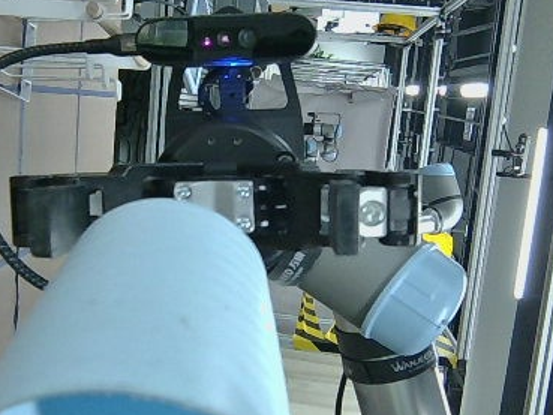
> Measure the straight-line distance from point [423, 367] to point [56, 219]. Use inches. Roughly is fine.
About 14 inches.
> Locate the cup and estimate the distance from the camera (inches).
[134, 367], 5 inches
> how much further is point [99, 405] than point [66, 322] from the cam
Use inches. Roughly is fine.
About 2 inches.
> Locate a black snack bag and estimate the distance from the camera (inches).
Not in this picture.
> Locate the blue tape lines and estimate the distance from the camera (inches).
No blue tape lines in this image.
